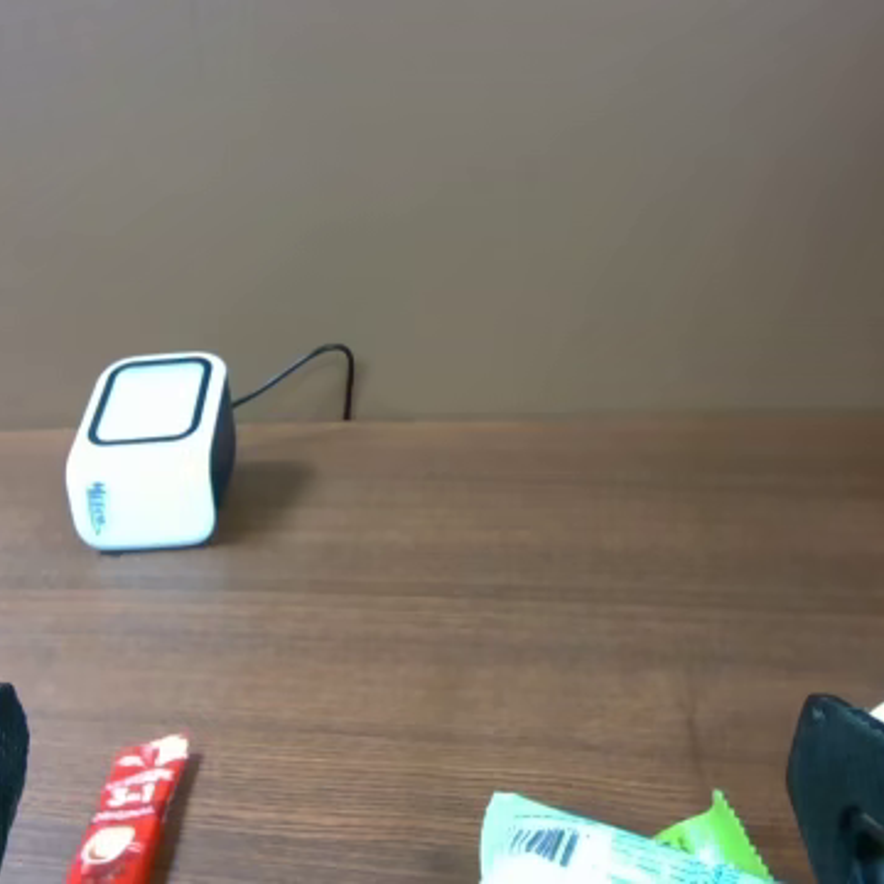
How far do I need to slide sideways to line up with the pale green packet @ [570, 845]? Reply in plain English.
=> Roughly 4.6 centimeters to the right.
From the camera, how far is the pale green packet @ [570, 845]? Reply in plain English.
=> 22.8 centimeters, roughly.
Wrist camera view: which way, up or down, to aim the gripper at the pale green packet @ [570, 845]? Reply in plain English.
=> Should be down.
